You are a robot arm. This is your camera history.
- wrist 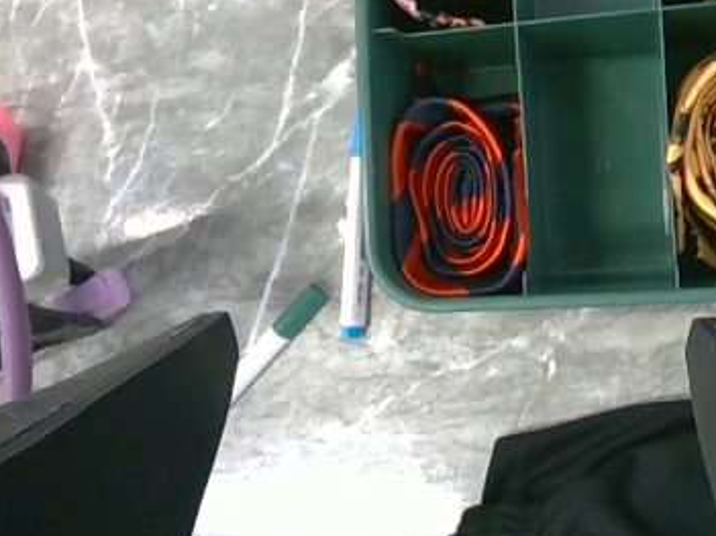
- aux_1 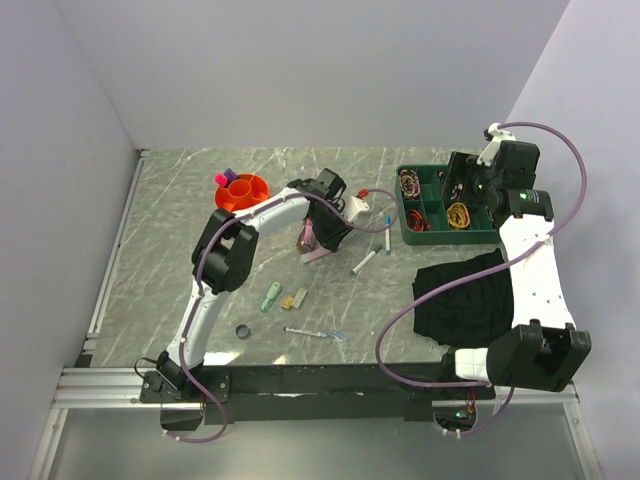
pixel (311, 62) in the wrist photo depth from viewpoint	17in
